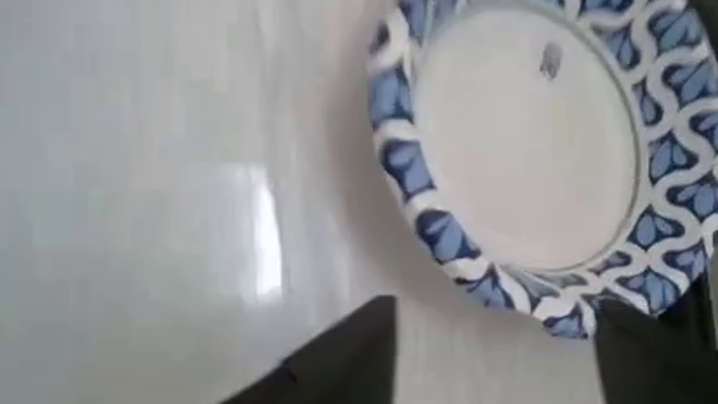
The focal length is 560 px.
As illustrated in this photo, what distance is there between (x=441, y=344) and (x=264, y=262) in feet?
0.29

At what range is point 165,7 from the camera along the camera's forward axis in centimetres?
24.1

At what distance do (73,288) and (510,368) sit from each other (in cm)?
18.7

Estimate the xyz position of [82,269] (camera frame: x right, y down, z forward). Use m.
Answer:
(-0.097, 0.024, 0.213)

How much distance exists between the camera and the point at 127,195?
22.3 cm

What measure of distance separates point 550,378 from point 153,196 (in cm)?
20.0

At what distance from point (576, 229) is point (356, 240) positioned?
0.405 ft

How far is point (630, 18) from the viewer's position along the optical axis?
11.44 inches

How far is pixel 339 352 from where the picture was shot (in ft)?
0.26

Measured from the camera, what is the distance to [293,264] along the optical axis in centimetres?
23.8

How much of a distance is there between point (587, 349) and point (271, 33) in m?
0.22

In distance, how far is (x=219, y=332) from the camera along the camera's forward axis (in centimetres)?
22.4

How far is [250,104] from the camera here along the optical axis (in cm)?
24.5

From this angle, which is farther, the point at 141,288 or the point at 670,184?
the point at 670,184

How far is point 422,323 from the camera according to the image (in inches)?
9.91

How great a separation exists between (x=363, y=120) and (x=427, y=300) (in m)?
0.09

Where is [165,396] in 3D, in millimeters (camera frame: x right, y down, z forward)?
(-70, 72, 213)

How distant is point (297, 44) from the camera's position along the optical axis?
0.26m

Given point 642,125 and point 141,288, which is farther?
point 642,125

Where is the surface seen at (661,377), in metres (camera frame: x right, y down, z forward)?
(0.042, 0.024, 0.072)
